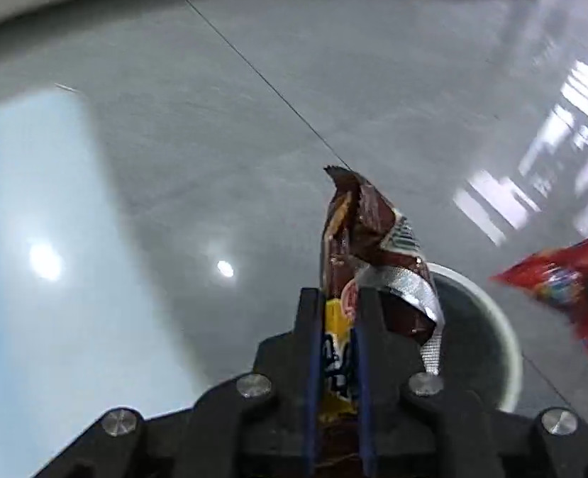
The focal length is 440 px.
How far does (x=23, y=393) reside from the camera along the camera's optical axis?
0.656 ft

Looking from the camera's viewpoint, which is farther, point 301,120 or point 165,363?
point 301,120

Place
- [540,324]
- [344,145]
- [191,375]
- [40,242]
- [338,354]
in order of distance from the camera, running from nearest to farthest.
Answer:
[338,354] < [191,375] < [40,242] < [540,324] < [344,145]

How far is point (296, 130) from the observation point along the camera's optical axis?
3.309 feet

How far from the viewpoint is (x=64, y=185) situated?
10.96 inches

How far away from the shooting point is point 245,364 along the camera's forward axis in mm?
686

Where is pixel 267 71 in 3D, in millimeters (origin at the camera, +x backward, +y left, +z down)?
(-1137, 79, -459)

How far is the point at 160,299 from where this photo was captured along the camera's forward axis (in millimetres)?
244

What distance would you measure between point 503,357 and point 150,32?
128.8cm

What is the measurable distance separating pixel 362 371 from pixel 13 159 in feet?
1.038

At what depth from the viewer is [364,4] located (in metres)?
1.463

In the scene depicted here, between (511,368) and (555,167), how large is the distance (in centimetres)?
85.3

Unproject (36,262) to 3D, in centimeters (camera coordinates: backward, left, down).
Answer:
(-24.5, 16.6, 1.9)

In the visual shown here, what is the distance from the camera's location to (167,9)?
129.5 cm

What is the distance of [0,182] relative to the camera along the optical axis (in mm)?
272

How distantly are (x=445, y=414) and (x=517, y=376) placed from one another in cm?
44.3

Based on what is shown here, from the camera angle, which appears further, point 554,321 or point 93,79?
point 93,79

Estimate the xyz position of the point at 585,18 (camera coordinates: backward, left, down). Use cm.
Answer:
(-191.4, -172.9, -128.4)

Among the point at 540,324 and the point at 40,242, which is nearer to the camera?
the point at 40,242

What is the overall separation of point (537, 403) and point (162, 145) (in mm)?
945

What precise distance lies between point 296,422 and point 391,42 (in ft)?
4.747

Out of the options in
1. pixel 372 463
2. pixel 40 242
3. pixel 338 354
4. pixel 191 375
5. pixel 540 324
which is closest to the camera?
pixel 372 463

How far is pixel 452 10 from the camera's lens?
1.560 meters
